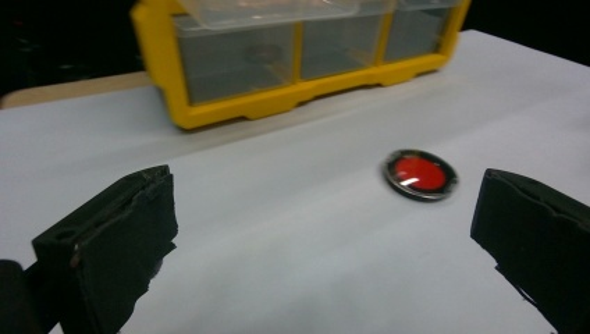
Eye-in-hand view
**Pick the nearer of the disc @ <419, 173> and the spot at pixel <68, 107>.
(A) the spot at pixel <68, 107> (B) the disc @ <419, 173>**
(B) the disc @ <419, 173>

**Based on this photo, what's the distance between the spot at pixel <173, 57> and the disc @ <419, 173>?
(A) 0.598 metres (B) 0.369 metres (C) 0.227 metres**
(C) 0.227 metres

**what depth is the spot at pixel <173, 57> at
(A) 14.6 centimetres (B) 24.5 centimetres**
(B) 24.5 centimetres

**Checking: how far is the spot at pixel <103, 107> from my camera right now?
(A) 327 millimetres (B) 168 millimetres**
(A) 327 millimetres

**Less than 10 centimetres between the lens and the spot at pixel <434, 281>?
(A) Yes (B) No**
(B) No

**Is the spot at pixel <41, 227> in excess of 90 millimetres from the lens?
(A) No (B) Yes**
(B) Yes

